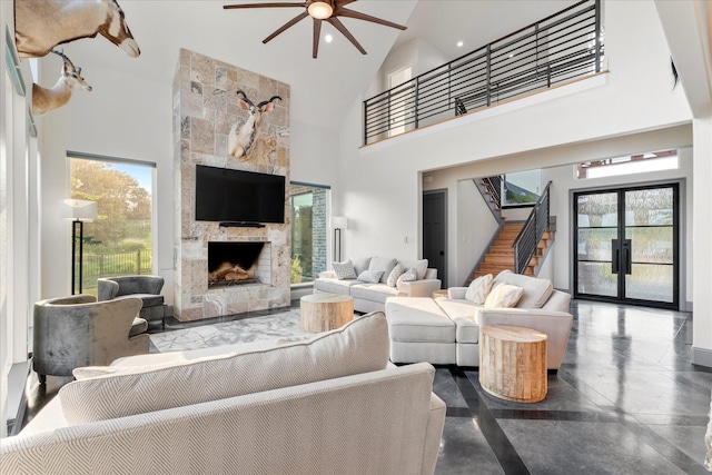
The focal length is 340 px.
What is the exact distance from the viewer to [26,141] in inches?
110

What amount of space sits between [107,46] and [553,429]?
6579mm

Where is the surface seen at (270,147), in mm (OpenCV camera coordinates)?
(-1530, -1620, 6051)

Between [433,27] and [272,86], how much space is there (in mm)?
3860

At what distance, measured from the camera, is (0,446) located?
718mm

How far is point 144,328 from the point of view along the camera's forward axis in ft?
10.2

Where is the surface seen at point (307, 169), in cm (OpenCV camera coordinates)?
(-104, -146, 726)

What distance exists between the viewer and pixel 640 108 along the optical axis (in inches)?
145

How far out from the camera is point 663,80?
3533 mm

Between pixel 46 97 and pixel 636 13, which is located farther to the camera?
pixel 636 13

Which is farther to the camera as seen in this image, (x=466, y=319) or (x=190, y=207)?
(x=190, y=207)

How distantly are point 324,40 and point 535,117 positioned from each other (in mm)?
3700

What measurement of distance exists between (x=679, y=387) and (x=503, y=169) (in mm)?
3646

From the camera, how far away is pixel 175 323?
16.1 feet

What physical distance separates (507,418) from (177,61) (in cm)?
614

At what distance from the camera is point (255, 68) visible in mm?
5766

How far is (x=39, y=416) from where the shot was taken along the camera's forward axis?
1197mm

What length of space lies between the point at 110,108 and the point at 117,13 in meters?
3.56

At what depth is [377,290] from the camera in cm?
535

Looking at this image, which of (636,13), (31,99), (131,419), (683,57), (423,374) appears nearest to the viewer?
(131,419)

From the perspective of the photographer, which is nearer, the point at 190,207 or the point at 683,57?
the point at 683,57

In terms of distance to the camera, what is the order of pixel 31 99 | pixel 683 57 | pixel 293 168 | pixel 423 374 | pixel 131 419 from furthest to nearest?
pixel 293 168, pixel 31 99, pixel 683 57, pixel 423 374, pixel 131 419

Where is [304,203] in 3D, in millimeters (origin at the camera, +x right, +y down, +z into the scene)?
(-1130, -753, 7348)
